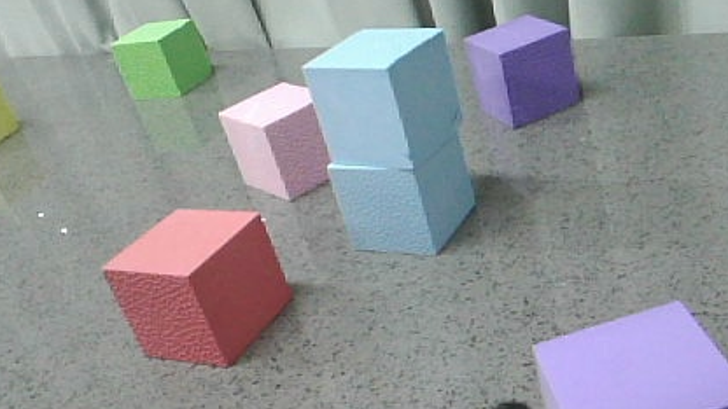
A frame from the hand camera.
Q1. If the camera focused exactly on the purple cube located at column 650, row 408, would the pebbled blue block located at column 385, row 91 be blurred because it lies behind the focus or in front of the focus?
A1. behind the focus

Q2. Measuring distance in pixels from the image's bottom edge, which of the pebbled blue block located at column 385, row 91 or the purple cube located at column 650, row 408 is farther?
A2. the pebbled blue block

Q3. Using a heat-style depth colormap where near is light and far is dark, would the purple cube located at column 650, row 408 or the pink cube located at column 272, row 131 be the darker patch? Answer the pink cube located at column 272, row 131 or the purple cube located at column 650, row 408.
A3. the pink cube

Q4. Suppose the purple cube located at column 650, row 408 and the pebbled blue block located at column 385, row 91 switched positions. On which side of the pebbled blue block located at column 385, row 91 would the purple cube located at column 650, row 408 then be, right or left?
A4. left

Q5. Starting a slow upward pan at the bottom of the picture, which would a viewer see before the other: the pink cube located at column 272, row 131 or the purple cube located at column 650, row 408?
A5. the purple cube

